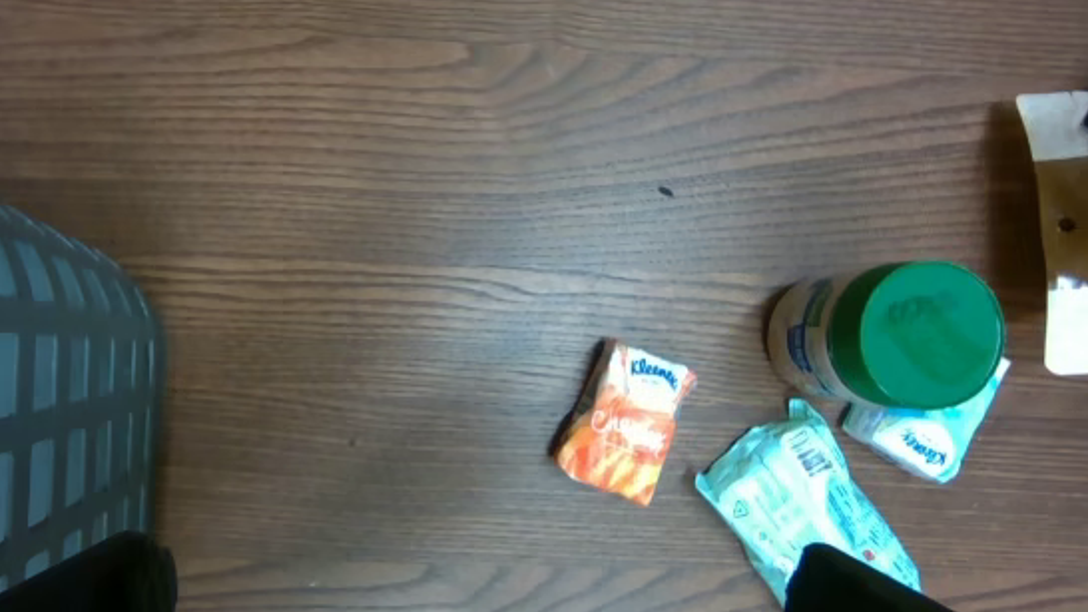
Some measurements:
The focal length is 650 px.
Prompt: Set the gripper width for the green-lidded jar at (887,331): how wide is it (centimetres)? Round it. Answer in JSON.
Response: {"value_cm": 6}

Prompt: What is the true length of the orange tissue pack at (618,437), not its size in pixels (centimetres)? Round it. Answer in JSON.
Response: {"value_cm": 7}

